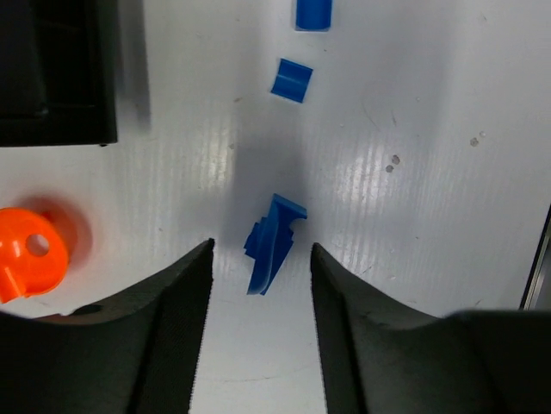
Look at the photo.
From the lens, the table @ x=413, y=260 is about 18.1 cm away.
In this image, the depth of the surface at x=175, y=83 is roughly 16.3 cm.
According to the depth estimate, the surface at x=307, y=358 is 19.9 cm from the camera.
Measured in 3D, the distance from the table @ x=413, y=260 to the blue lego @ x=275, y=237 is 7.7 cm.
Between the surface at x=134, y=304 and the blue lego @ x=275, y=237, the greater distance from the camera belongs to the blue lego @ x=275, y=237.
